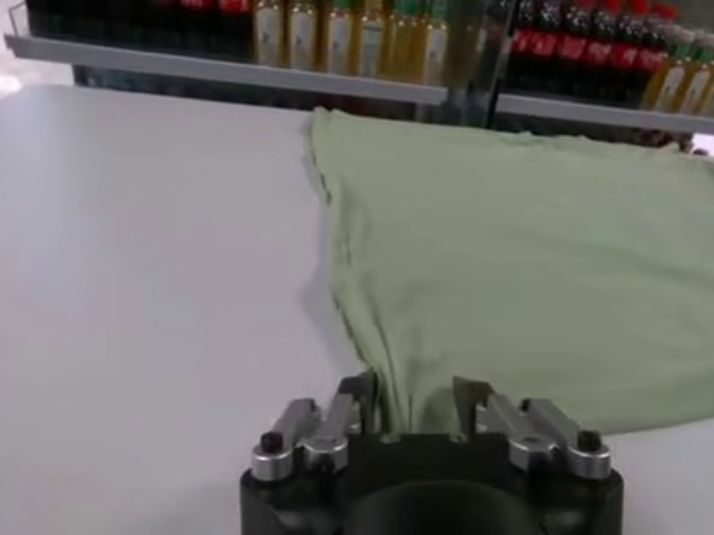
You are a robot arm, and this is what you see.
> Is the hem at (400,371) in excess of 61 cm from the lens?
(A) No
(B) Yes
(A)
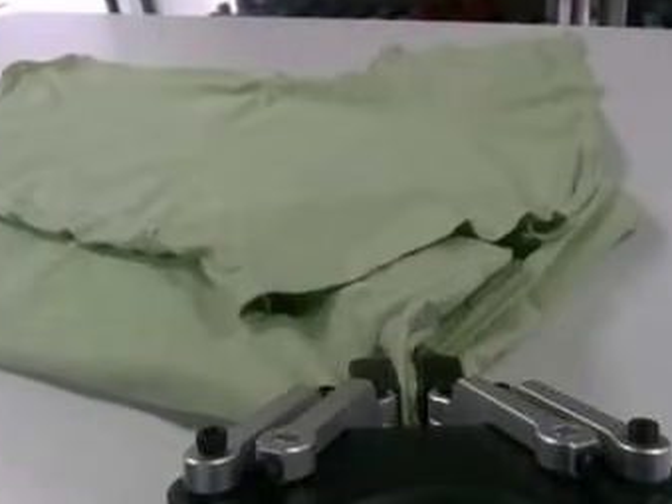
> Is the shirt at (205,209) in excess of 80 cm from the lens?
(A) No
(B) Yes
(A)
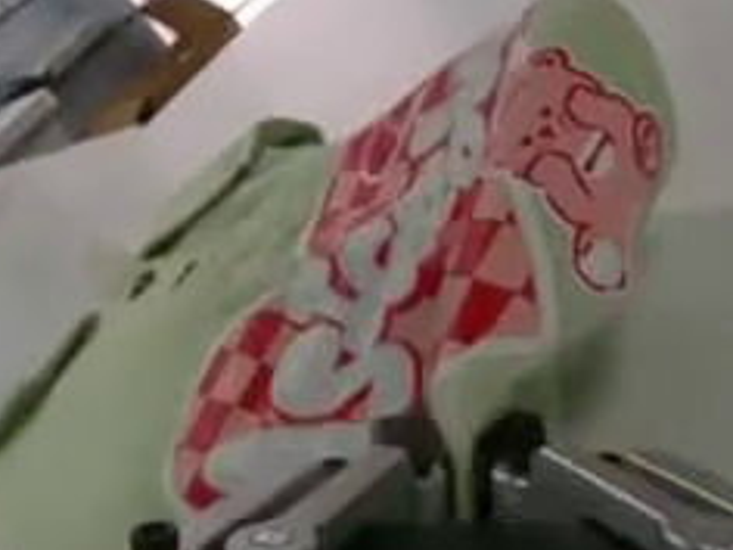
> Is the surface at (687,371) in excess of 50 cm from the lens?
(A) Yes
(B) No
(B)
